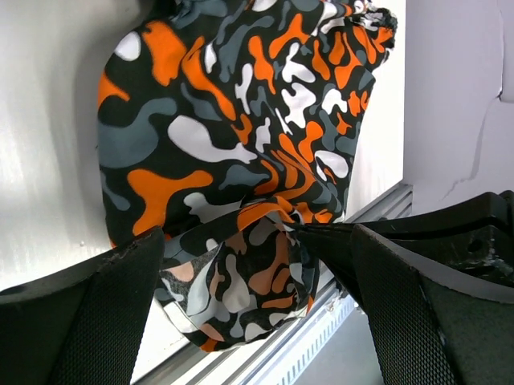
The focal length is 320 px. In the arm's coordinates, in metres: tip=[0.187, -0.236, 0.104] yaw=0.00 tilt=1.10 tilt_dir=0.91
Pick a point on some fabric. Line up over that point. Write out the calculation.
Fabric: pixel (233, 102)
Spot straight below the gripper: (199, 220)
Offset right in the picture ≈ 0.062 m
Offset up in the picture ≈ 0.075 m
Picture right, in the arm's axes = (cos(yaw), sin(yaw)) = (cos(0.00), sin(0.00)) = (1.000, 0.000)
Picture up, in the arm's axes = (-sin(yaw), cos(yaw)) = (0.000, 1.000)
Move = offset right * picture right + offset up * picture up = 0.062 * (1.000, 0.000) + 0.075 * (0.000, 1.000) = (0.062, 0.075) m
New position = tip + move = (0.187, -0.236) + (0.062, 0.075) = (0.249, -0.161) m
Length of the move = sqrt(0.062^2 + 0.075^2) = 0.097 m
Already lined up (within 0.02 m)? 0.097 >= 0.02, so no
